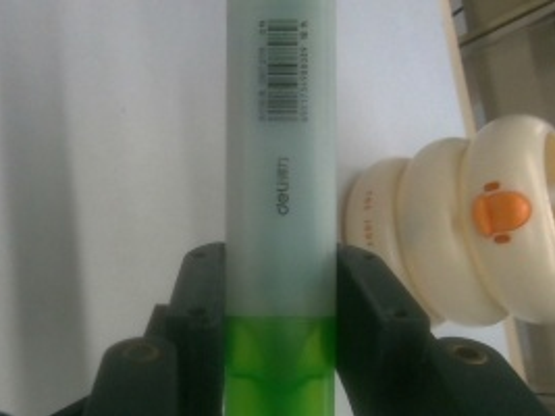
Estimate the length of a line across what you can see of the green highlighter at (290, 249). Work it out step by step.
Physical size ≈ 2.0 cm
Edges: (226, 249), (334, 249)
Size in pixels = 334 − 226 = 108 px
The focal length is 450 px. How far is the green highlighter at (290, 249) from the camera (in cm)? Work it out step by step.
Depth = focal length × physical size ÷ size in pixels = 450 × 2.0 ÷ 108 = 8.3 cm
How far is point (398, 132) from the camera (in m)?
0.325
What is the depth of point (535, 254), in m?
0.184
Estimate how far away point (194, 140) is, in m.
0.194
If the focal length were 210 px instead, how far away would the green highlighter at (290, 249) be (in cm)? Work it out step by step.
Depth = focal length × physical size ÷ size in pixels = 210 × 2.0 ÷ 108 = 3.9 cm
